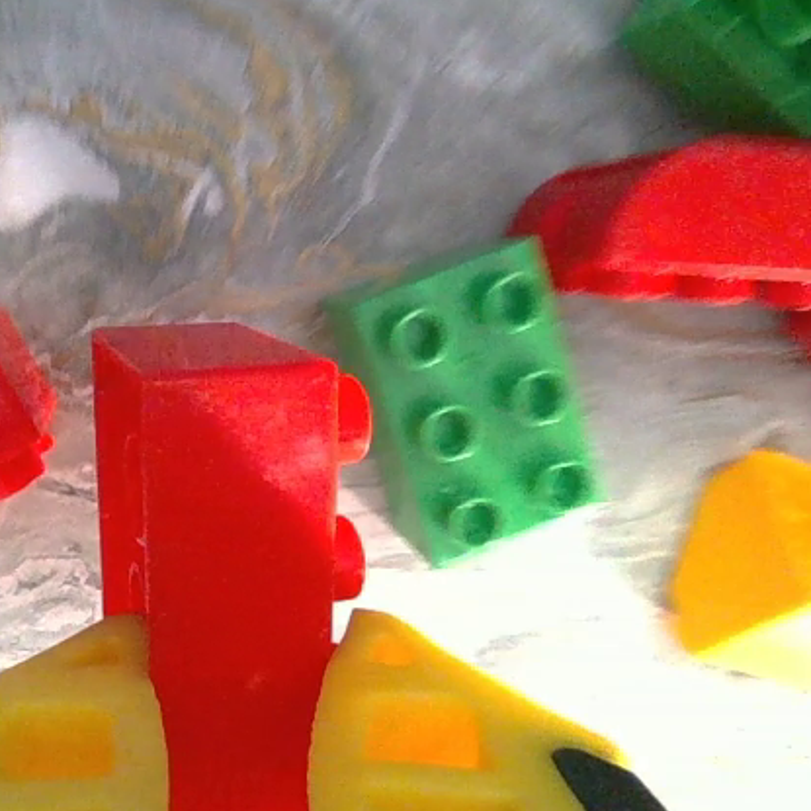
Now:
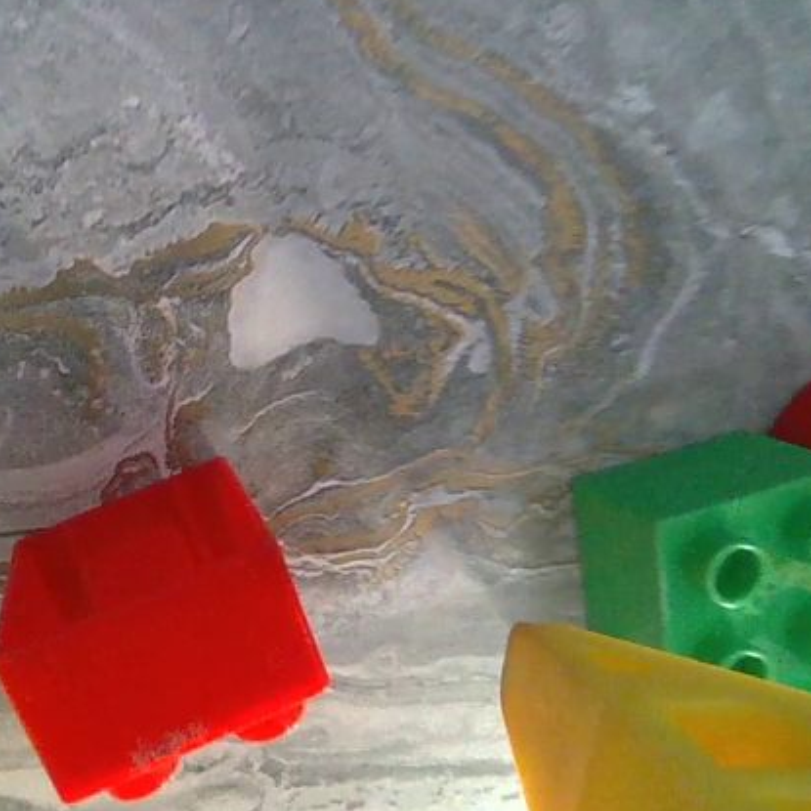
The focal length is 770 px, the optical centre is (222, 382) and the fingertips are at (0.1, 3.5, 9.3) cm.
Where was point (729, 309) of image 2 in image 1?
[439, 136]
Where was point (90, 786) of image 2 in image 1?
out of view
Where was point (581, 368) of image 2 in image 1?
[310, 200]
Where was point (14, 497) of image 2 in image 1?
out of view
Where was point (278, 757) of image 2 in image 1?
[97, 568]
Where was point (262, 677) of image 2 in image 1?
out of view
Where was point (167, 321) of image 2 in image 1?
out of view
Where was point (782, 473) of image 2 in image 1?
[471, 256]
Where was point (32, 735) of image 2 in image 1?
out of view
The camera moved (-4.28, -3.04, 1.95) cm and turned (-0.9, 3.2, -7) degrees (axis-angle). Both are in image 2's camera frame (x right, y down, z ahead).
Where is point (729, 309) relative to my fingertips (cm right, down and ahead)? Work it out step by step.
In image 1: (439, 136)
Lens distortion: small
With the camera's turn undone = (439, 136) rotated by (0.9, -3.2, 7) degrees = (423, 152)
Shift in x = 423 - 729 = -306 px
Pixels from centre = 423 - 222 = 201 px
Depth = (focal length · move right - pixels from centre · move ahead) / shift = (770 · (-4.28) - 201 · 1.95) / (-306) = (-3295.6 - 391.95) / (-306) = -3687.55 / (-306) = 12.1 cm
Right of the camera = (x - centre x) · depth / focal length = (729 - 222) · 12.1 / 770 = 8.0 cm
Down from the camera = (y - centre y) · depth / focal length = (309 - 382) · 12.1 / 770 = -1.1 cm
Offset = (right, down, depth) - fingertips = (8.0, -1.1, 12.1) - (0.1, 3.5, 9.3) = (7.9, -4.6, 2.8) cm
Between the fingers? no
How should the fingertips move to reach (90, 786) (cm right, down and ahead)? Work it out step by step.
In image 1: out of view, so can't triangulate
Depth by eye ≈ 8.1 cm
Right of the camera = (x - centre x) · depth / focal length = (90 - 222) · 8.1 / 770 = -1.4 cm
Down from the camera = (y - centre y) · depth / focal length = (786 - 382) · 8.1 / 770 = 4.2 cm
Offset = (right, down, depth) - fingertips = (-1.4, 4.2, 8.1) - (0.1, 3.5, 9.3) = (-1.5, 0.7, -1.2) cm
Between the fingers? yes
